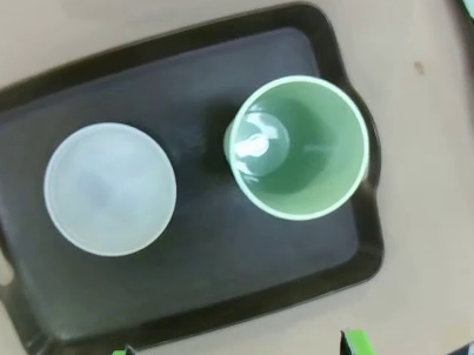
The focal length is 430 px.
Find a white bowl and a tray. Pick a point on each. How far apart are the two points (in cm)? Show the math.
White bowl: pixel (111, 187), depth ~ 38.8 cm
Tray: pixel (228, 263), depth ~ 43.5 cm
Gap in the image plane ~ 13.5 cm
Depth gap = 43.5 - 38.8 = 4.7 cm
Distance = sqrt(gap in the image plane**2 + depth gap**2) = sqrt(13.5**2 + 4.7**2) = 14.3 cm
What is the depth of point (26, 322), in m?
0.403
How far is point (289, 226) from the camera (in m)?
0.443
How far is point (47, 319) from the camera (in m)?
0.407
